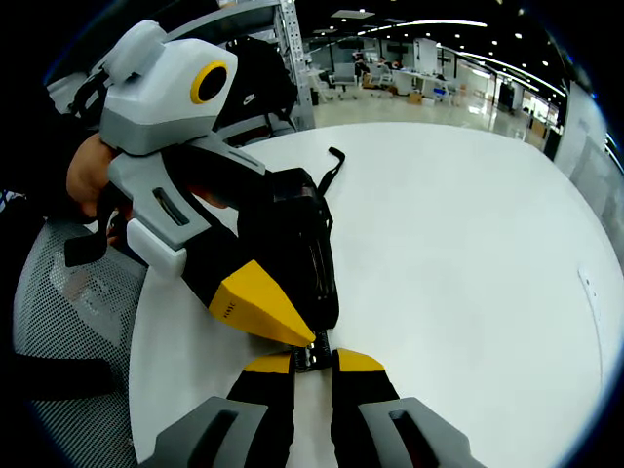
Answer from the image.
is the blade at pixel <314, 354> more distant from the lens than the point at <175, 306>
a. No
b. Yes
a
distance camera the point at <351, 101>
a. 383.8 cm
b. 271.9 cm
b
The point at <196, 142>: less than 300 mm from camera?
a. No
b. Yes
b
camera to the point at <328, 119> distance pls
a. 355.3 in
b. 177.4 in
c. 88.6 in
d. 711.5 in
c
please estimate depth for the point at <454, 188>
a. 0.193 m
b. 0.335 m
a
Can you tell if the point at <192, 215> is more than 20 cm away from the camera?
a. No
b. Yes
a
